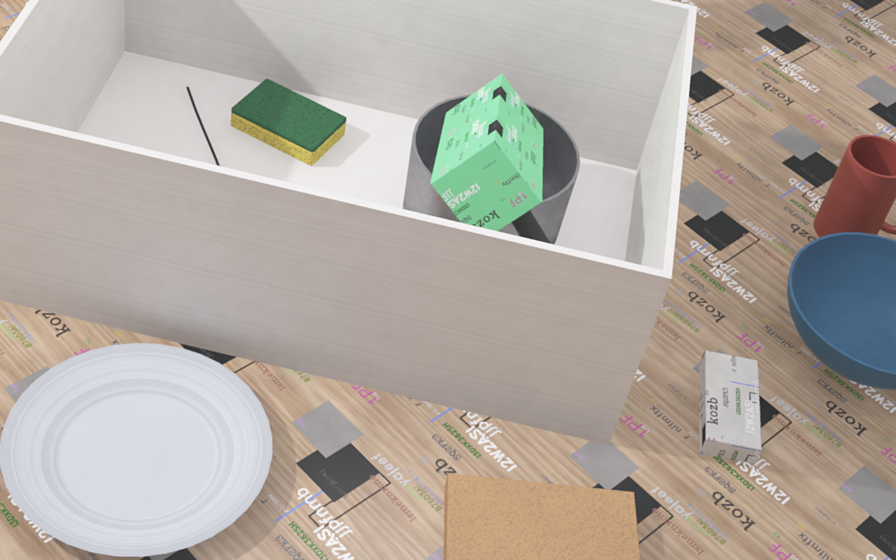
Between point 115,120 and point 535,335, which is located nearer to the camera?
point 535,335

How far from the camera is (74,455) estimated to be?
47.71 inches

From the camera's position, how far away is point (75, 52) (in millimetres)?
1427

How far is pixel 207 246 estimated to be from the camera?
4.022ft

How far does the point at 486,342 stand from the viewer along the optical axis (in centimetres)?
124.8

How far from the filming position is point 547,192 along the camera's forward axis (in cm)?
152.4

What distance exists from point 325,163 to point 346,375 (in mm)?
299

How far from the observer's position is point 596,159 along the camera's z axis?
158.9cm

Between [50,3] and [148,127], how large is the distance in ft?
0.730

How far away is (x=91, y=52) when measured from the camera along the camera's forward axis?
4.849 ft

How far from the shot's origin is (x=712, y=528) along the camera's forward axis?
126.5 centimetres

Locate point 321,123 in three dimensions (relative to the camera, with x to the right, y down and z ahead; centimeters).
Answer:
(-13.4, -16.6, 152.4)

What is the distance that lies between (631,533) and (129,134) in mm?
676

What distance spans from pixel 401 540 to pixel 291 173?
0.459 metres

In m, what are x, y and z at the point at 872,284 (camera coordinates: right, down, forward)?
(0.440, 0.005, 1.487)

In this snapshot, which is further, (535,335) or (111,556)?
(535,335)
